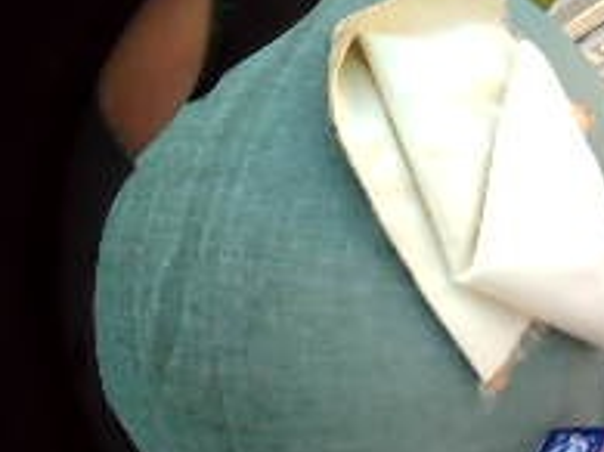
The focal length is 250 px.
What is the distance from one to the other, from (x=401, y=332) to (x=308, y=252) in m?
0.06

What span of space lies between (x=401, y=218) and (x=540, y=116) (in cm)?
12.2

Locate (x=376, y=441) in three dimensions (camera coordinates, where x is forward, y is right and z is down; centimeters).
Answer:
(10.9, 2.3, 11.9)

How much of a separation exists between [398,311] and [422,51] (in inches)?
6.56

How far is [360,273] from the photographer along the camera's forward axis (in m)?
0.12

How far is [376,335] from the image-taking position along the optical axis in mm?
118

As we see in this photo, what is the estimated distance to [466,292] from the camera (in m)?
0.11

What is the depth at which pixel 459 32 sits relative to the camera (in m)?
0.14

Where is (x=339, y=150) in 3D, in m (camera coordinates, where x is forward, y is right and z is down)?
(0.136, 0.018, -0.040)

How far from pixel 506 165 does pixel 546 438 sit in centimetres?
23.4

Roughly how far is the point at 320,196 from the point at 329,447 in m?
0.13

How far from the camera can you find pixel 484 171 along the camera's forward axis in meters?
0.11

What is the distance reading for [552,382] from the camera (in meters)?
0.10

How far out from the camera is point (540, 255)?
0.259 ft

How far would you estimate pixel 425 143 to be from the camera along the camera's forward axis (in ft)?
0.41

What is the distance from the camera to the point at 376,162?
0.13 m

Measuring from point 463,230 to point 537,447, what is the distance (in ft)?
0.69

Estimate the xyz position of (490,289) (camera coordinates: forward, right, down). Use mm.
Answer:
(92, 85, 31)
